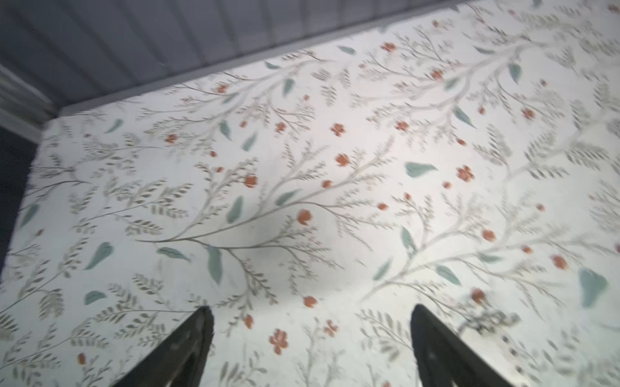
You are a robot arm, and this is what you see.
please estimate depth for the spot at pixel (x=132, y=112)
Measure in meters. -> 0.307 meters.
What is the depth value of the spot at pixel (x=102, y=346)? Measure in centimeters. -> 20.0 centimeters.
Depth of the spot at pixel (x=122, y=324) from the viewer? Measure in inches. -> 8.1 inches.
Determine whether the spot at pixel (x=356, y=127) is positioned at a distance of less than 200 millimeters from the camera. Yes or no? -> No.
